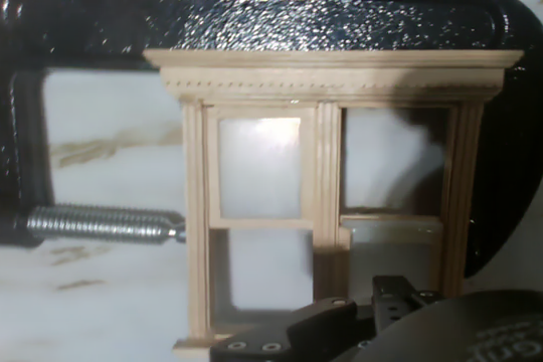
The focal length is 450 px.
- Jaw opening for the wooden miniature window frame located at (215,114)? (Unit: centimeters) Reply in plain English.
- 5.1 centimetres or so.
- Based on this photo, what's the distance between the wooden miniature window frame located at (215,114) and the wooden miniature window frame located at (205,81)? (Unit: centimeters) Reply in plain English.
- About 1.8 centimetres apart.
